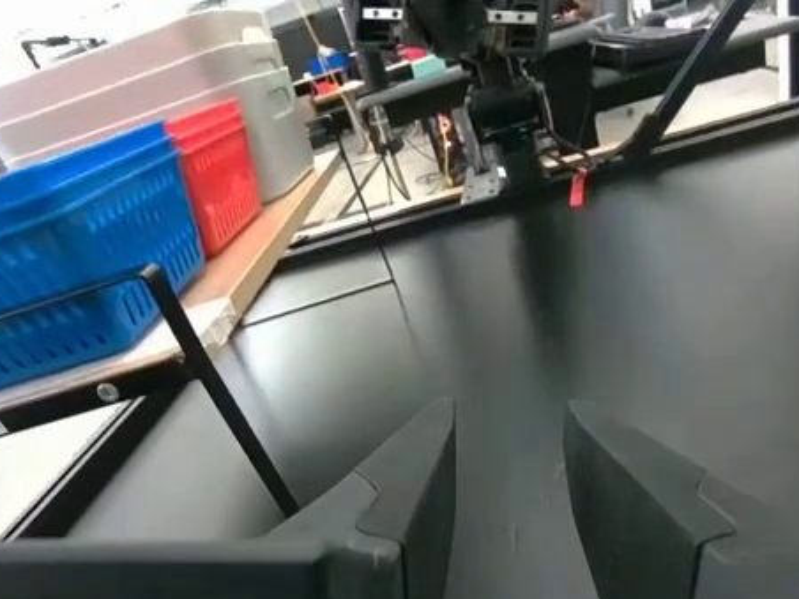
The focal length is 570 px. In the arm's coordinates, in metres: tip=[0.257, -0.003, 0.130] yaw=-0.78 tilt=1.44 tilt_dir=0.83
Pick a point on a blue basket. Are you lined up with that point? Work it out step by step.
Blue basket: pixel (32, 235)
Spot straight below the gripper: below the picture
Gap right in the picture: about -0.175 m
Gap up in the picture: about 0.127 m
Picture right, in the arm's axes = (cos(yaw), sin(yaw)) = (cos(-0.78), sin(-0.78)) = (0.711, -0.703)
Picture up, in the arm's axes = (-sin(yaw), cos(yaw)) = (0.703, 0.711)
Move = gap right * picture right + gap up * picture up = -0.175 * (0.711, -0.703) + 0.127 * (0.703, 0.711) = (-0.035, 0.213) m
Goal = tip + move = (0.257, -0.003) + (-0.035, 0.213) = (0.222, 0.210) m
Length of the move = sqrt((-0.035)^2 + 0.213^2) = 0.216 m
Lined up (within 0.02 m)? 0.216 >= 0.02, so no
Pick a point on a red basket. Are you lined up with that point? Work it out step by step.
Red basket: pixel (209, 131)
Spot straight below the gripper: below the picture
Gap right in the picture: about -0.160 m
Gap up in the picture: about 0.289 m
Picture right, in the arm's axes = (cos(yaw), sin(yaw)) = (cos(-0.78), sin(-0.78)) = (0.711, -0.703)
Picture up, in the arm's axes = (-sin(yaw), cos(yaw)) = (0.703, 0.711)
Move = gap right * picture right + gap up * picture up = -0.160 * (0.711, -0.703) + 0.289 * (0.703, 0.711) = (0.089, 0.318) m
Goal = tip + move = (0.257, -0.003) + (0.089, 0.318) = (0.346, 0.315) m
Length of the move = sqrt(0.089^2 + 0.318^2) = 0.330 m
Lined up (within 0.02 m)? 0.330 >= 0.02, so no
